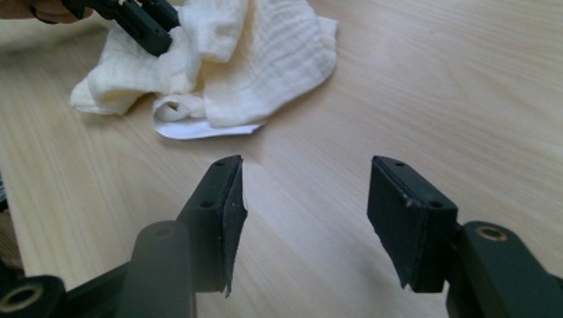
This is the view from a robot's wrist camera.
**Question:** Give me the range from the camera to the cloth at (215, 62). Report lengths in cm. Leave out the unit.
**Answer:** 20.8

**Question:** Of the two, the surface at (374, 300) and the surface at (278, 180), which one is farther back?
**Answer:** surface at (278, 180)

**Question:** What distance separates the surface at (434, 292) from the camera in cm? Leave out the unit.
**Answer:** 7.4

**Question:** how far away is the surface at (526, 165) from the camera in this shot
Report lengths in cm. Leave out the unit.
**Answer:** 13.8

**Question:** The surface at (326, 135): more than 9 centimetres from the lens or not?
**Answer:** yes

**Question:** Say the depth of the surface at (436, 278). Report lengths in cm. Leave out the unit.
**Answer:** 7.3

